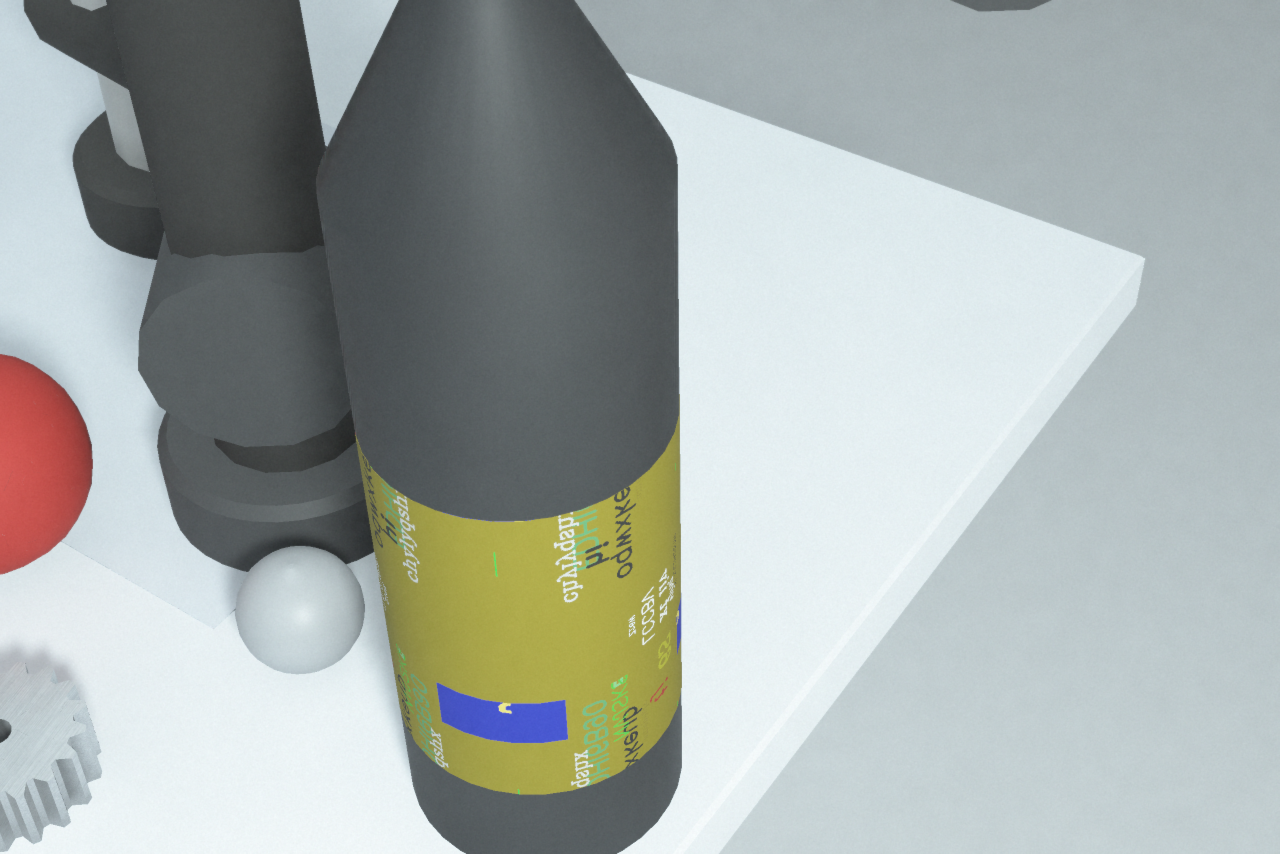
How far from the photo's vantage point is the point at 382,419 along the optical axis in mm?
488

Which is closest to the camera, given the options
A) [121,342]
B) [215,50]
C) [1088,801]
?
[215,50]

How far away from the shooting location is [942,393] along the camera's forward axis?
758mm

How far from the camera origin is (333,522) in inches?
26.59

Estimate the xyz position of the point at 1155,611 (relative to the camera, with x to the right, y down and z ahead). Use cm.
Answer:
(42.8, 15.3, 161.9)

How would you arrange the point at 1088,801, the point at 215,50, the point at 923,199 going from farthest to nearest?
the point at 1088,801 → the point at 923,199 → the point at 215,50

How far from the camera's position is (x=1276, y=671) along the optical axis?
5.150 feet

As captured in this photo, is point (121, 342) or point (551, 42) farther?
point (121, 342)

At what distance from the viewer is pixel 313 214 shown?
0.623m

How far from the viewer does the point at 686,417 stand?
0.750 meters

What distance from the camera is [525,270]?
0.442 m

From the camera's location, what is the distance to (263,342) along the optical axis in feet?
2.051

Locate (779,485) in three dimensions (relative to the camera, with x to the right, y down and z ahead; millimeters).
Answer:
(52, 22, 722)

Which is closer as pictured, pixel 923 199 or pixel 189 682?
pixel 189 682

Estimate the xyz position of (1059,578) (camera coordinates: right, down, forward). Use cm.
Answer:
(35.4, 12.8, 164.8)

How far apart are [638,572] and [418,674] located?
0.248 ft

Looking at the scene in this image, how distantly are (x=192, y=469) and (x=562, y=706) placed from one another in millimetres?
202

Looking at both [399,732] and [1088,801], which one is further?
[1088,801]

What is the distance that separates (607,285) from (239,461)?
0.268 meters

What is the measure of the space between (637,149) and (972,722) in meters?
1.153

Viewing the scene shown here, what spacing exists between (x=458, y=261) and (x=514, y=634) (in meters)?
0.125

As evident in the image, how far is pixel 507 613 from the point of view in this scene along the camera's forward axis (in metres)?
0.519

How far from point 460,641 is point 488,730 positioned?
3.7 cm
